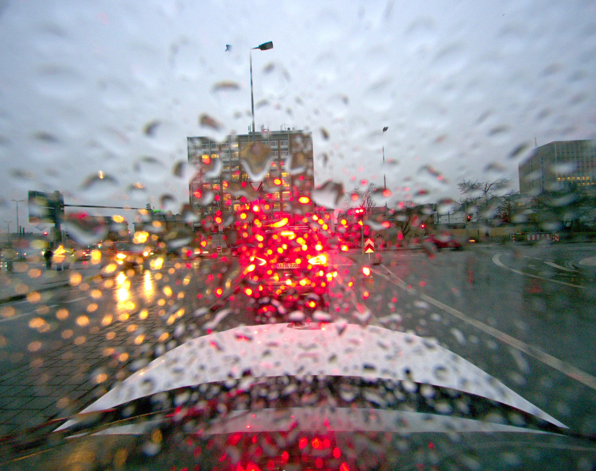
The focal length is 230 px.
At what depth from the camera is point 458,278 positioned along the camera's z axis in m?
7.67

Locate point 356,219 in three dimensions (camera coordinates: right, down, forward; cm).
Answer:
(322, -85, 1257)

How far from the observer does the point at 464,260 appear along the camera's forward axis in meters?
12.0

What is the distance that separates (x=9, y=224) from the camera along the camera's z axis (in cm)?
5267

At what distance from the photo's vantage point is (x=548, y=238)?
21.4 metres

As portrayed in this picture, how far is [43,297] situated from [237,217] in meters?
7.65

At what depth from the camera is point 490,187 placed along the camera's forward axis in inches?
1757

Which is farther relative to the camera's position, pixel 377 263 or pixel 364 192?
pixel 364 192

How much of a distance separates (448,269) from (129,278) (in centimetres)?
1915

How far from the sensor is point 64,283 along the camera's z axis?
9.84 meters

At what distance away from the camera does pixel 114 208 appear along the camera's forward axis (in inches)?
884

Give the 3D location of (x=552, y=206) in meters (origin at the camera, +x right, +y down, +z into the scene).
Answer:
(52.71, -6.02, 46.47)

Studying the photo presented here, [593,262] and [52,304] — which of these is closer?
[52,304]

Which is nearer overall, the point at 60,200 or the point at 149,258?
the point at 149,258

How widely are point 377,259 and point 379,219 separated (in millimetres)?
3916

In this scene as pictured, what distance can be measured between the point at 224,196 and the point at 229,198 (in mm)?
262

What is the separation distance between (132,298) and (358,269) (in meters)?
15.3

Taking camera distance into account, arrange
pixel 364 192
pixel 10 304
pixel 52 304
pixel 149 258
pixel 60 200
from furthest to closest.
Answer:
1. pixel 60 200
2. pixel 149 258
3. pixel 364 192
4. pixel 10 304
5. pixel 52 304

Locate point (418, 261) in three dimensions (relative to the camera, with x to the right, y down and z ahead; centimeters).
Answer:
(617, 132, 1159)

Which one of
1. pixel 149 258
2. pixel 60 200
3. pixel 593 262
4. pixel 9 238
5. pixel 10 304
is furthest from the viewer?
pixel 9 238

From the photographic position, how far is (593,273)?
7746 millimetres

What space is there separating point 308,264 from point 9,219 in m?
80.5

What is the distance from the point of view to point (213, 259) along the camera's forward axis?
28795 mm
